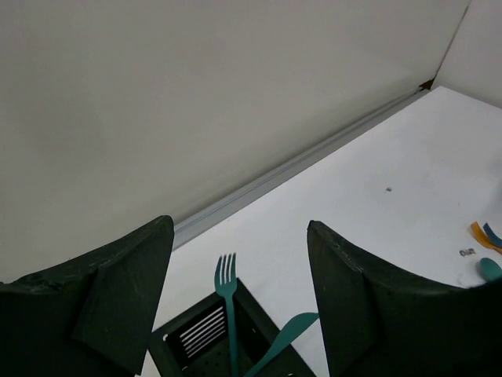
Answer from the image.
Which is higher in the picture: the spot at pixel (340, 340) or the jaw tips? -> the jaw tips
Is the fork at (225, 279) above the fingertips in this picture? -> no
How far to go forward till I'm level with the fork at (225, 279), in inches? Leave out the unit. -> 1.8
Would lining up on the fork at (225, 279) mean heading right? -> no
